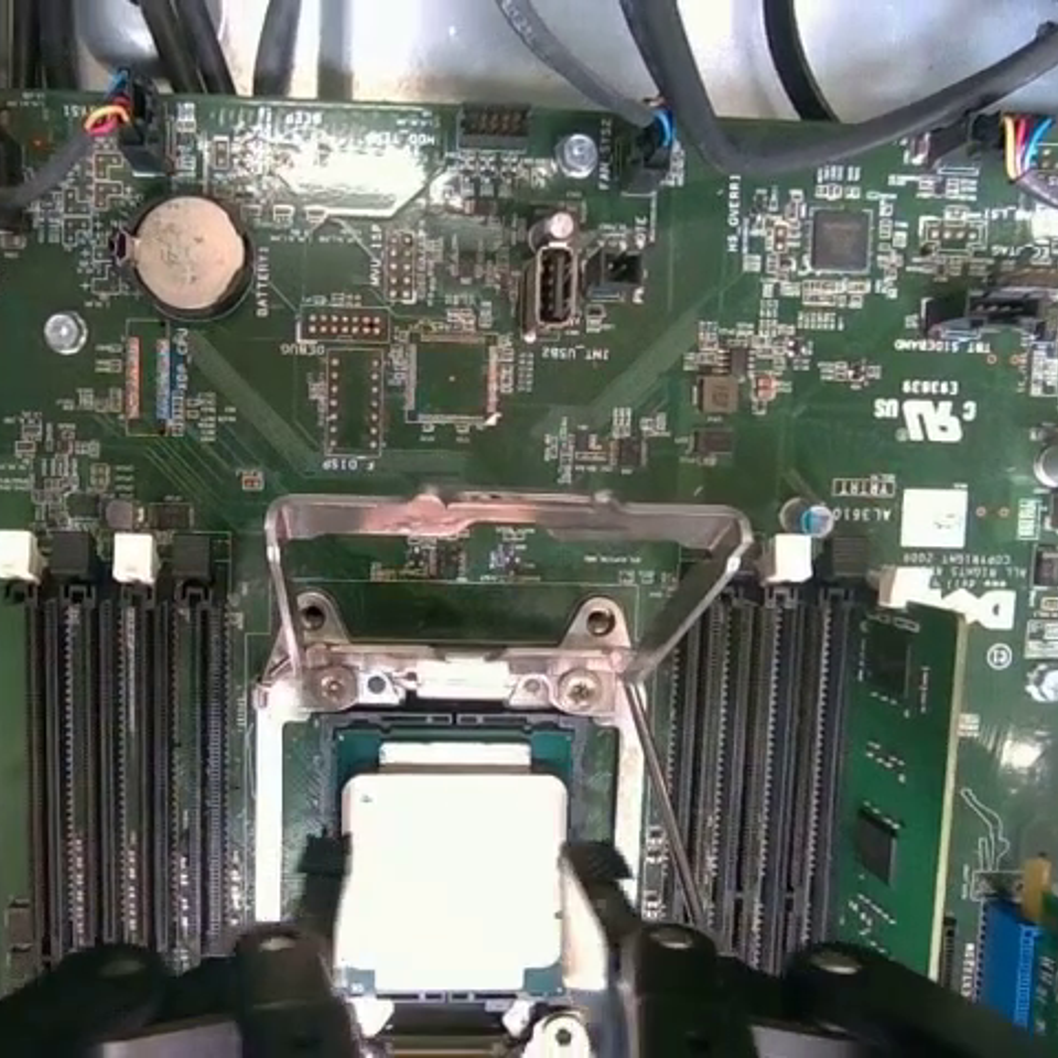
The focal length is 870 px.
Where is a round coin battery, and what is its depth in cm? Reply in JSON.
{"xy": [188, 252], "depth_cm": 15.7}
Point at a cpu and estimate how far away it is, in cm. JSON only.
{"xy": [455, 871], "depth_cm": 16.6}
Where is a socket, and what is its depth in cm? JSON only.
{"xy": [298, 761], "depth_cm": 17.0}
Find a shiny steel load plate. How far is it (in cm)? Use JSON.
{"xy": [501, 523], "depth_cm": 17.1}
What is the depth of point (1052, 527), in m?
0.174
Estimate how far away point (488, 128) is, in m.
0.162
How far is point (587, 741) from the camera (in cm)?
17.1
